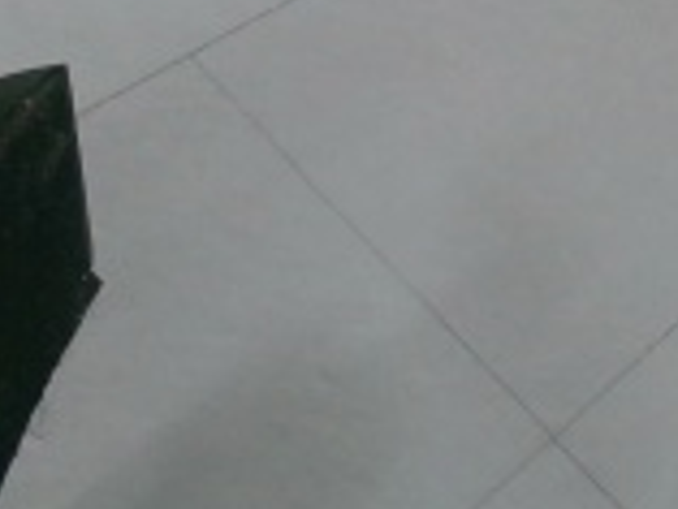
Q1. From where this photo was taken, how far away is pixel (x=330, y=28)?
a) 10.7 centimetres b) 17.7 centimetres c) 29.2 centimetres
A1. b)

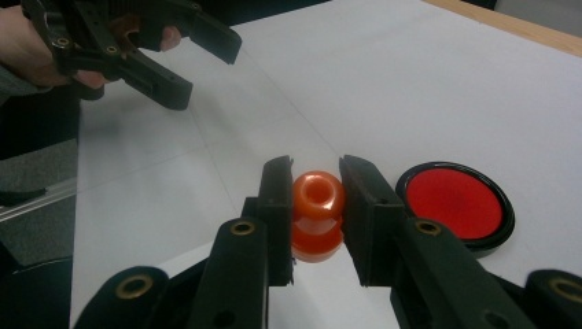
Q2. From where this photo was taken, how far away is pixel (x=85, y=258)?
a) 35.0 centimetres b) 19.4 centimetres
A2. b)

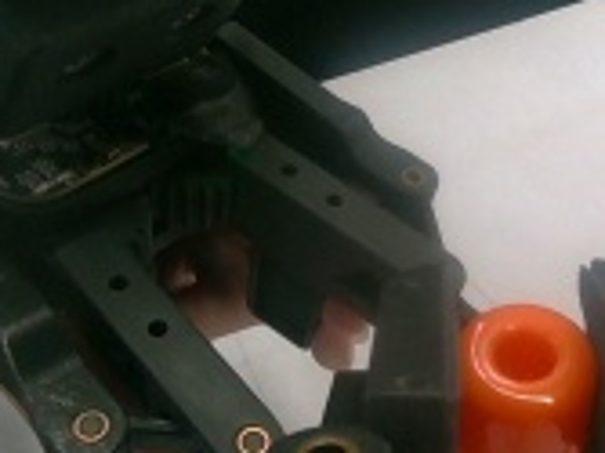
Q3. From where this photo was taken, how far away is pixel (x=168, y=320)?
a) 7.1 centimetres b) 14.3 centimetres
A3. b)

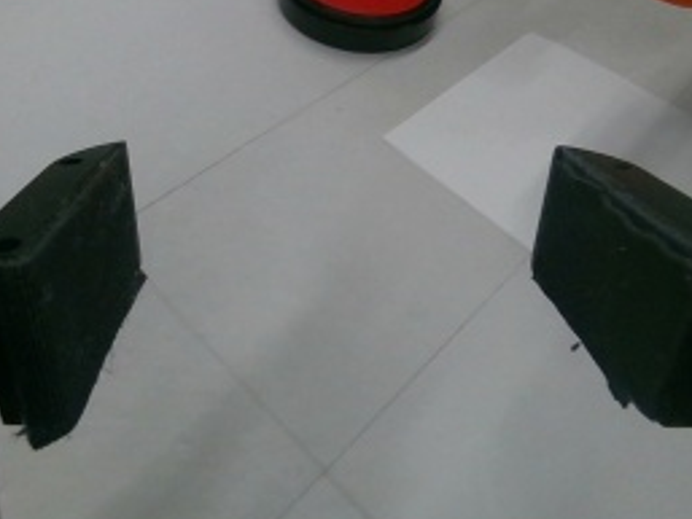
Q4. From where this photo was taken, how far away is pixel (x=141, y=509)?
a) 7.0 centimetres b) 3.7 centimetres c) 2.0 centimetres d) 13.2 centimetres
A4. d)

